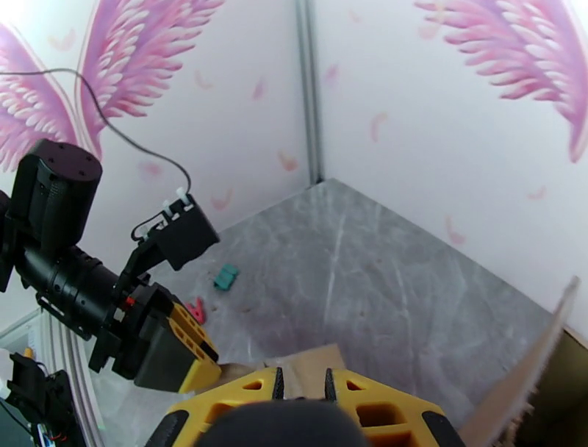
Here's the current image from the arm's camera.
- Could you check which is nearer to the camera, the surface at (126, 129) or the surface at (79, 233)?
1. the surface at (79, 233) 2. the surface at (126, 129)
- 1. the surface at (79, 233)
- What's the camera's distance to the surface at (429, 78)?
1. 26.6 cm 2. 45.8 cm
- 2. 45.8 cm
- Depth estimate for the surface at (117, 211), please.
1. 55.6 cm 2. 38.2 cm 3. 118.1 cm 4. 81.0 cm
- 1. 55.6 cm
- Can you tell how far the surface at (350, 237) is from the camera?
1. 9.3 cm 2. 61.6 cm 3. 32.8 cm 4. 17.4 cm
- 2. 61.6 cm
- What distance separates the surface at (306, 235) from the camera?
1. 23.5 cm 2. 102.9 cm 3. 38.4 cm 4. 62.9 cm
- 4. 62.9 cm
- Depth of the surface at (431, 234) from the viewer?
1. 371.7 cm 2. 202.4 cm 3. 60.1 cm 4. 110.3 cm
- 3. 60.1 cm
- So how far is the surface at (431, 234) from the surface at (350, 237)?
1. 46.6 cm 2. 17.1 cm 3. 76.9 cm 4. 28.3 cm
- 2. 17.1 cm
